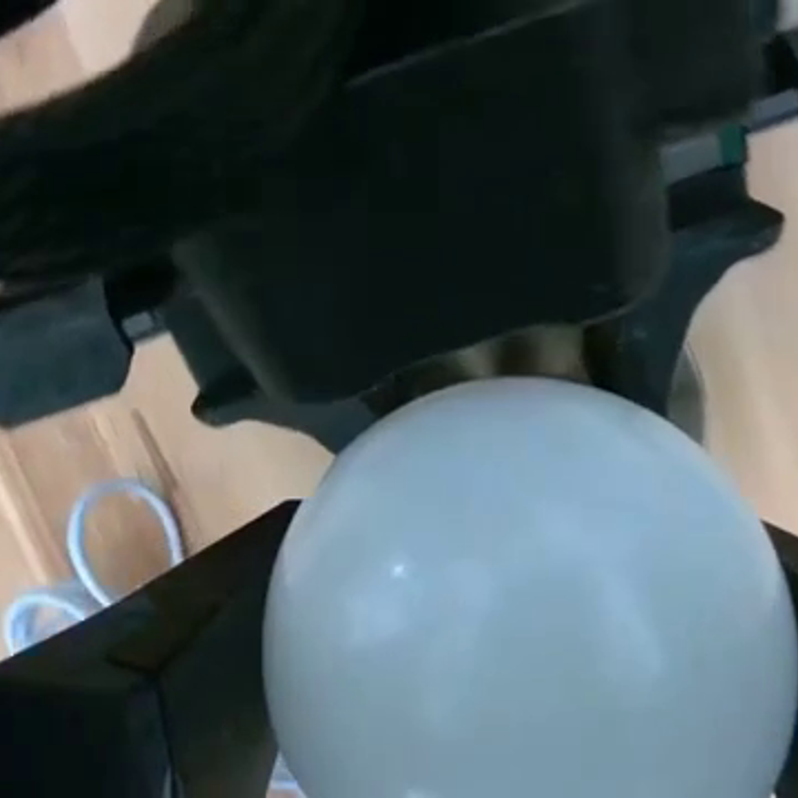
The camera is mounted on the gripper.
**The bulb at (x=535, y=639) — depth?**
2.8 in

